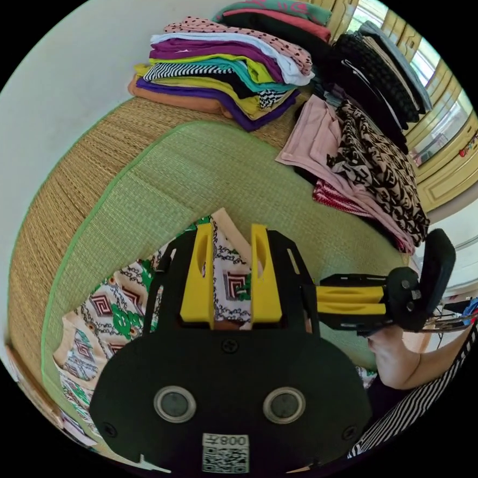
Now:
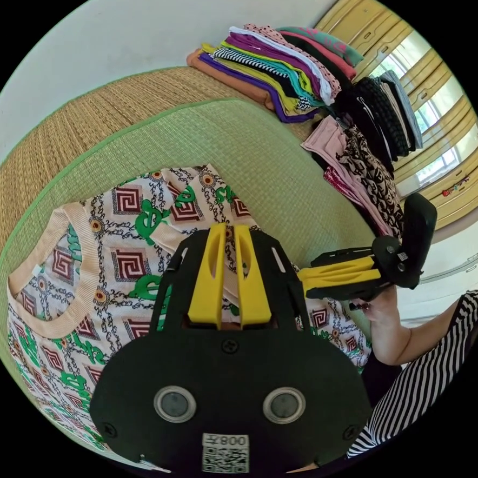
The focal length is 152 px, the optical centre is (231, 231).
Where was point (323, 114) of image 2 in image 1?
[308, 92]
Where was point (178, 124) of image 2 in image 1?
[114, 209]
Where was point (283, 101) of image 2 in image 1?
[241, 105]
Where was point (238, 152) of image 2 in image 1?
[179, 224]
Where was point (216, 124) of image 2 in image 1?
[152, 188]
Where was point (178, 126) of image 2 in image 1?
[115, 213]
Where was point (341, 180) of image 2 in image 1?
[339, 194]
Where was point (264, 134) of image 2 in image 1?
[218, 170]
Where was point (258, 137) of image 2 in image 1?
[207, 182]
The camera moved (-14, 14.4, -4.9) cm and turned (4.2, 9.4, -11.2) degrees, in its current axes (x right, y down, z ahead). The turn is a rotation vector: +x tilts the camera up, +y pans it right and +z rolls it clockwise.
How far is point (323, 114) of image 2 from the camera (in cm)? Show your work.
In image 1: (308, 92)
Lens distortion: too large to triangulate
Estimated depth ~ 53.9 cm
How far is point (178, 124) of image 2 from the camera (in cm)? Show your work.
In image 1: (114, 209)
Lens distortion: too large to triangulate
Estimated depth ~ 25.0 cm
